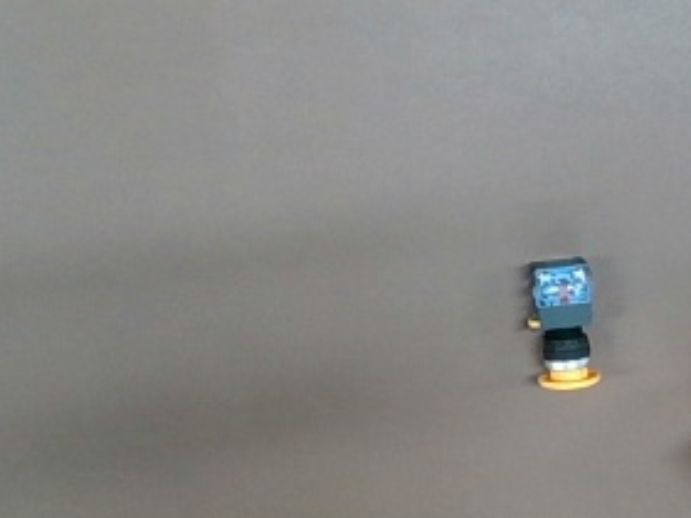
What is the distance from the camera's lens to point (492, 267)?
1.931ft

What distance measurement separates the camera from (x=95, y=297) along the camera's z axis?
618 millimetres

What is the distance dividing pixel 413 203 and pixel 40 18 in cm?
24.6

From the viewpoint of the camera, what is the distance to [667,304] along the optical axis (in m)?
0.580

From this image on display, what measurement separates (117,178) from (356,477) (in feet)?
0.790

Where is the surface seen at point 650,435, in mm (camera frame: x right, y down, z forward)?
(197, 114, 597)

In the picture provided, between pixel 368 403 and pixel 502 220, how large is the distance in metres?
0.144

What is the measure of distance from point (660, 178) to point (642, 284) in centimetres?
6.7

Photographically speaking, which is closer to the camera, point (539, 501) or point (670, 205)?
point (670, 205)

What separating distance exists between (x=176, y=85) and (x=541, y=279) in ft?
0.812

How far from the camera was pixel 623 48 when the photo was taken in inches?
21.89

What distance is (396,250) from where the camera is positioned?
59.3cm

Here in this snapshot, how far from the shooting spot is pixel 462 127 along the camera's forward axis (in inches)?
22.64

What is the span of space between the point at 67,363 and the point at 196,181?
14.5 centimetres

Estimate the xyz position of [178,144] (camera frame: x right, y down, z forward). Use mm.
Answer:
(-99, -69, 596)

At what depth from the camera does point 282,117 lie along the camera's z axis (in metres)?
0.585

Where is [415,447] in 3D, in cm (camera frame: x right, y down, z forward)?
(4.6, 12.2, 61.4)

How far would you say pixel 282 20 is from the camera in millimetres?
575

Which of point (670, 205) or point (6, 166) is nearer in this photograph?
point (670, 205)

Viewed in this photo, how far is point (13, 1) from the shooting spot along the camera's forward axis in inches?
23.26
